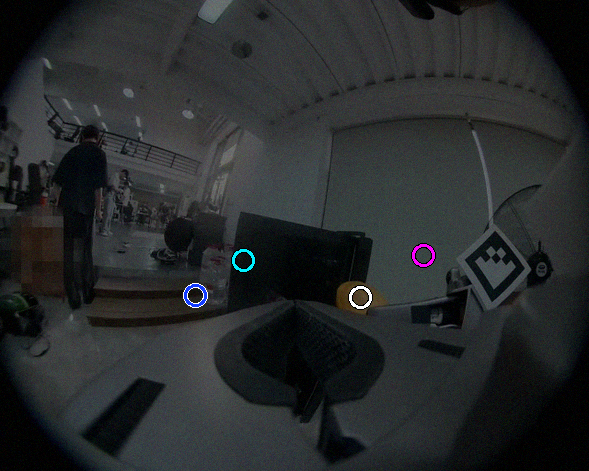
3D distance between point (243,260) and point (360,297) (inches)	10.5
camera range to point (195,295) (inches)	56.2
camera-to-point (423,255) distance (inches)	41.0
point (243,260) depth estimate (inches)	12.9
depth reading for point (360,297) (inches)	7.2
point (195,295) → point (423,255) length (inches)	100.5
